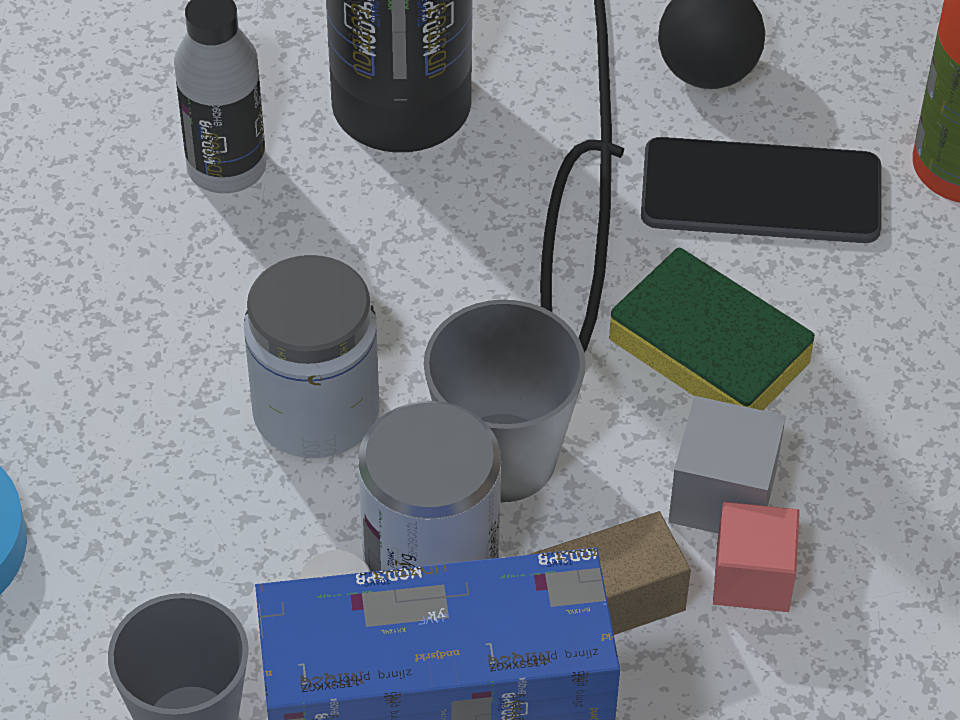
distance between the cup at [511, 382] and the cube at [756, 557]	0.18 m
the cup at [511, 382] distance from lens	1.51 m
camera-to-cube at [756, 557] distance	1.43 m
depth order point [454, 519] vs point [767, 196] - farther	point [767, 196]
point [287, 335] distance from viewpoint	1.44 m
